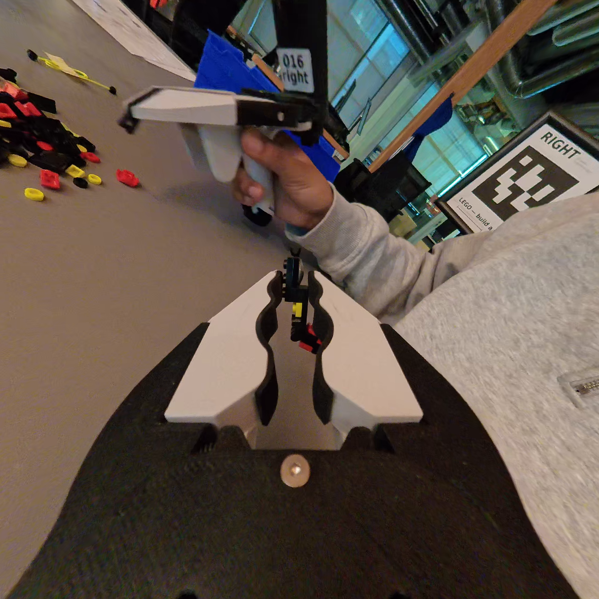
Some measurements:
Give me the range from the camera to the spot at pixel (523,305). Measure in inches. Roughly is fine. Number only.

9

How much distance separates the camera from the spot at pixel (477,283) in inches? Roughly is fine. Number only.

10

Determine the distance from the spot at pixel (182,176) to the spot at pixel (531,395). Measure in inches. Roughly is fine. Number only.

15

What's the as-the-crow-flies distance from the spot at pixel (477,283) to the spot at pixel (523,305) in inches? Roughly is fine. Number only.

2

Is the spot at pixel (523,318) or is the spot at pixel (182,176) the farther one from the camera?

spot at pixel (182,176)

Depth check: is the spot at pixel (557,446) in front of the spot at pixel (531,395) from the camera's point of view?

Yes

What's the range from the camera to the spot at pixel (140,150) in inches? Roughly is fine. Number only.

10

